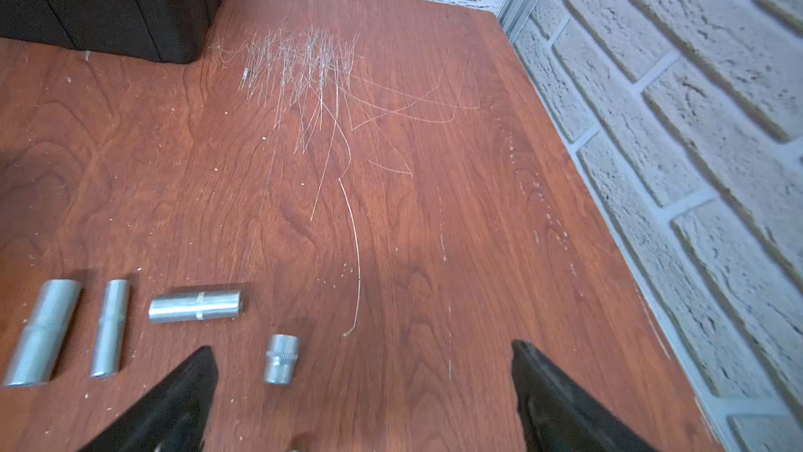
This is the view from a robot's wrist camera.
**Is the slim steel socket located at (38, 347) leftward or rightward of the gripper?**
left

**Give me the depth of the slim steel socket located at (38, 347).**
14.8 centimeters

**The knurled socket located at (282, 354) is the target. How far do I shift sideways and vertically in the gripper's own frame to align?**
4.9 centimeters to the left; 5.8 centimeters down

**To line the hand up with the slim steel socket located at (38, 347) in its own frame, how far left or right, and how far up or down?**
16.6 centimeters to the left; 4.2 centimeters down

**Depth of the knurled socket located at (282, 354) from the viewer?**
16.2 centimeters

